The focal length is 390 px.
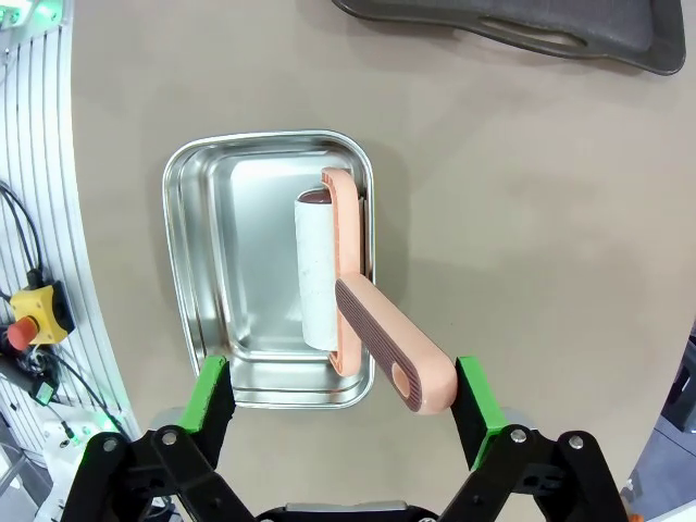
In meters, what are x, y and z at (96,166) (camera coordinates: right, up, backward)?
(-0.207, 0.083, -0.271)

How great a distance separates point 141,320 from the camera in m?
0.31

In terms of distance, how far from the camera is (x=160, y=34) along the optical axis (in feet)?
0.78

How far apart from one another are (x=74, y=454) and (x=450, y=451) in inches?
22.88

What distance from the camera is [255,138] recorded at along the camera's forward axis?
0.701ft

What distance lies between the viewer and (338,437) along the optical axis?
0.35m

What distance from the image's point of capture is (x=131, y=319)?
31.3 centimetres

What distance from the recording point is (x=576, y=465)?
7.5 cm

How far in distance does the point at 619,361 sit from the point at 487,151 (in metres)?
0.25

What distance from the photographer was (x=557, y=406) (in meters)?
0.33

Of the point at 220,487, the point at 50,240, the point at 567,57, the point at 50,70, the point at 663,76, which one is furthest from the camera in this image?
the point at 50,240

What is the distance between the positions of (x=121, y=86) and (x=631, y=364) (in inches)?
20.58

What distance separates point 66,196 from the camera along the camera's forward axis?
1.402 feet

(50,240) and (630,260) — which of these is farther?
(50,240)

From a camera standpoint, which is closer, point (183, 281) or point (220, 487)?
point (220, 487)

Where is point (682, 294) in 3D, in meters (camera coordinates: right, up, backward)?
(0.331, -0.026, -0.293)

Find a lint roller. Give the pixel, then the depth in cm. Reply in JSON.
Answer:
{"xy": [318, 272], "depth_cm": 24.5}

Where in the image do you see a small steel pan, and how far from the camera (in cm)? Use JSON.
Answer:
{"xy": [207, 261], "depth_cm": 27.9}

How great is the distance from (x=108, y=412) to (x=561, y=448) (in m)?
0.66

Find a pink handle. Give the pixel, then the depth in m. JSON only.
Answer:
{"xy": [386, 348], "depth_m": 0.171}
